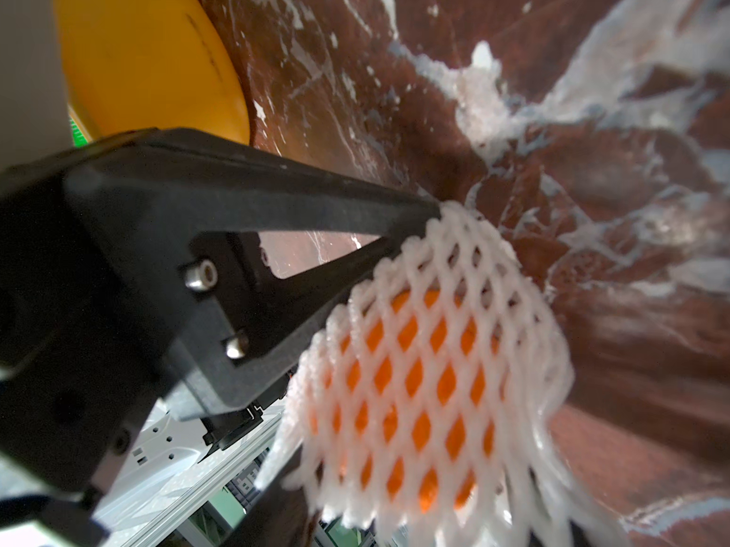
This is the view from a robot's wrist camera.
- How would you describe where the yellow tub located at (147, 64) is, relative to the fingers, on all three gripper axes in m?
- Left by 0.104 m, up by 0.099 m, forward by 0.079 m.
